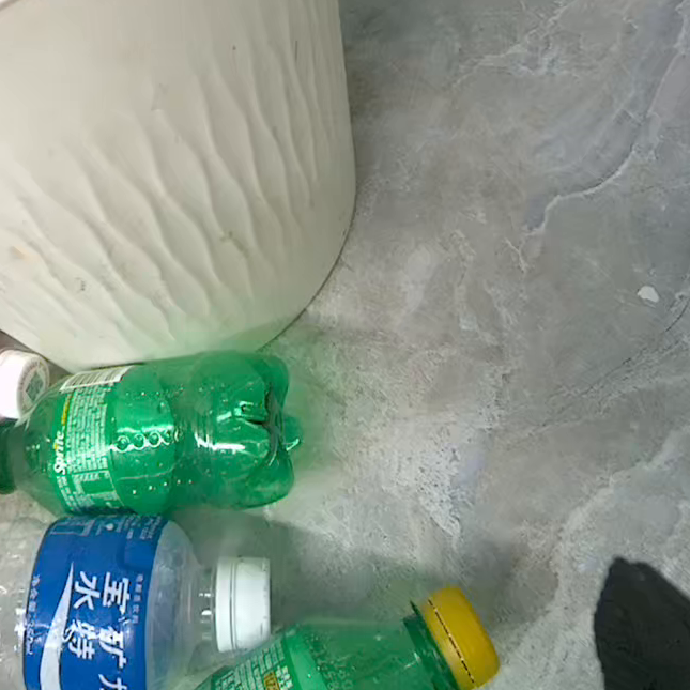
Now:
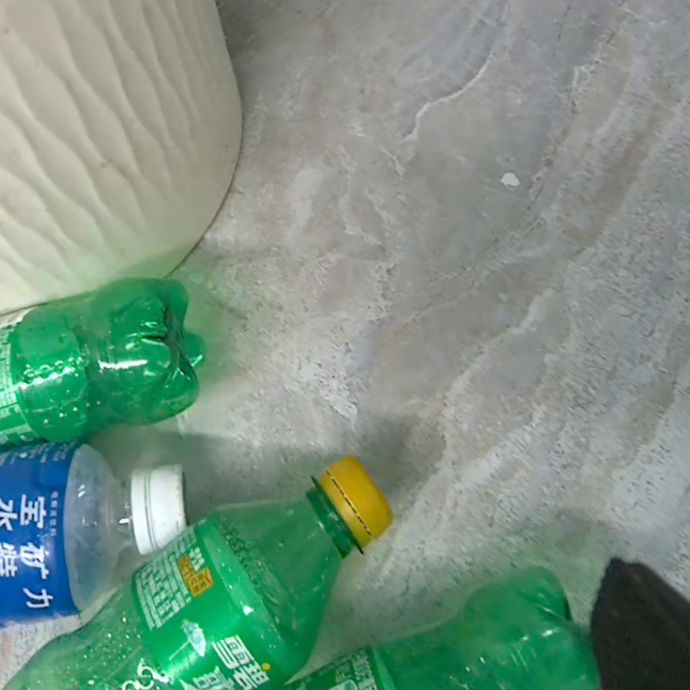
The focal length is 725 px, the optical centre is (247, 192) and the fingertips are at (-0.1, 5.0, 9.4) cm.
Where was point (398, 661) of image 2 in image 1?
out of view
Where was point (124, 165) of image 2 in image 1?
[242, 239]
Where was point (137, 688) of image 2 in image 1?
out of view
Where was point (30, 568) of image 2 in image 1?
[108, 653]
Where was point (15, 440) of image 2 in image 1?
[101, 505]
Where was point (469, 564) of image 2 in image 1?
out of view
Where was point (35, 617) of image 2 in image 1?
out of view
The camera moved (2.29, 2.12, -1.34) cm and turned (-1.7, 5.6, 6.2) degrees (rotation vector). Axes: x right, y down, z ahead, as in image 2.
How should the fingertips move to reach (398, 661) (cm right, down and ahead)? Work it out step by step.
In image 1: out of view, so can't triangulate
Depth by eye ≈ 24.2 cm
Right of the camera ≈ 5.0 cm
Down from the camera ≈ 14.7 cm
Offset = (right, down, depth) − fingertips = (5.0, 14.7, 24.2) − (-0.1, 5.0, 9.4) = (5.1, 9.7, 14.8) cm
Between the fingers? no
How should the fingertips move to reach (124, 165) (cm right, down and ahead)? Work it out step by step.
In image 1: (242, 239)
Lens distortion: small, but non-square pixels can throw off triangulation
Depth by eye ≈ 30.4 cm
Right of the camera = (x − centre x) × depth ÷ focal length = (124 − 247) × 30.4 ÷ 725 = -5.2 cm
Down from the camera = (y − centre y) × depth ÷ focal length = (165 − 192) × 30.4 ÷ 725 = -1.1 cm
Offset = (right, down, depth) − fingertips = (-5.2, -1.1, 30.4) − (-0.1, 5.0, 9.4) = (-5.1, -6.1, 21.0) cm
Between the fingers? no
